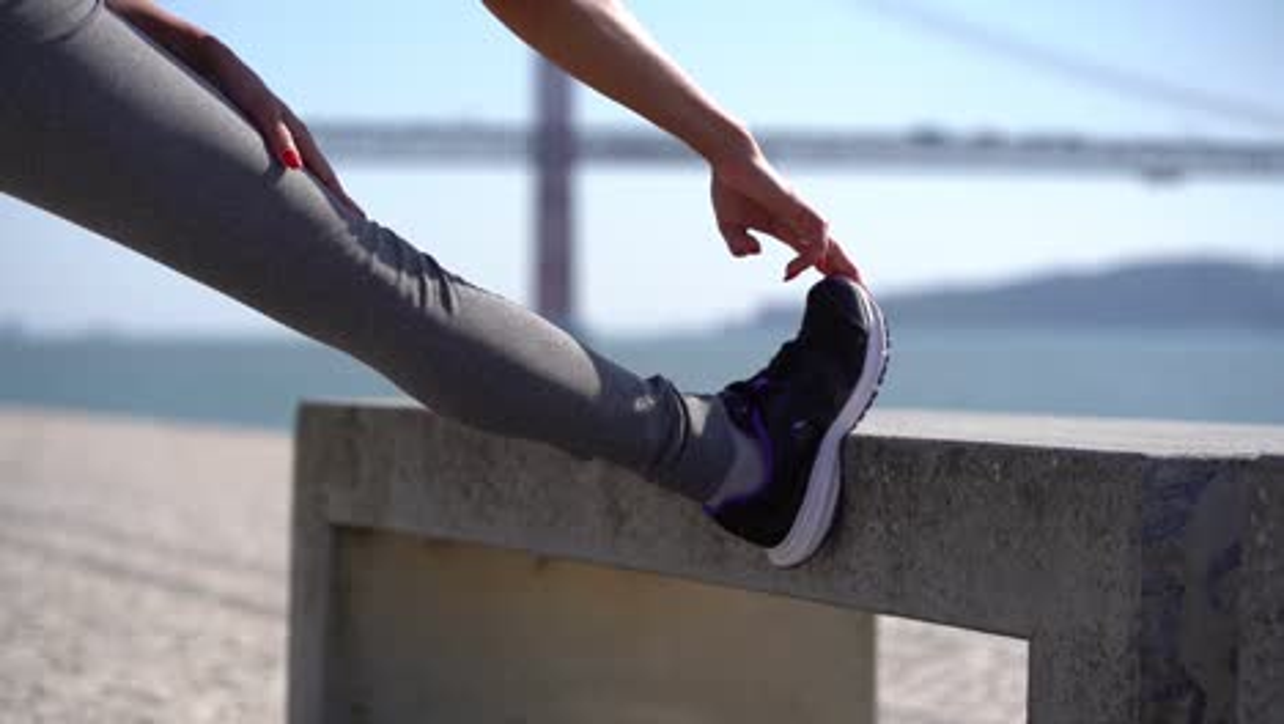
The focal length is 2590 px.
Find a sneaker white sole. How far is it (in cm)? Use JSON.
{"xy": [832, 448], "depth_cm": 225.4}
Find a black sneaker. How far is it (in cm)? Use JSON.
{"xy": [805, 420], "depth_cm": 226.2}
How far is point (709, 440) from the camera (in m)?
2.223
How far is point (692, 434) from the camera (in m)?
2.218
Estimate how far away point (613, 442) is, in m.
2.195
